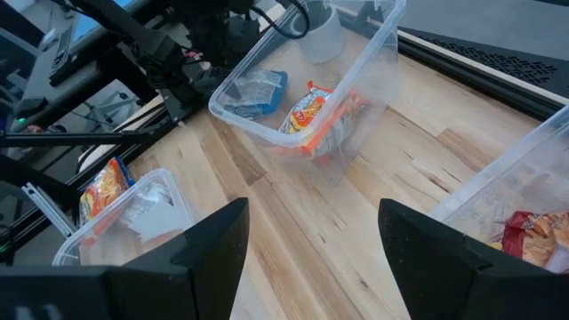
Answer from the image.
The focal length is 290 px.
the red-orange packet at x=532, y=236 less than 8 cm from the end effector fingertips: No
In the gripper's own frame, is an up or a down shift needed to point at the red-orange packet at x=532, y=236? Down
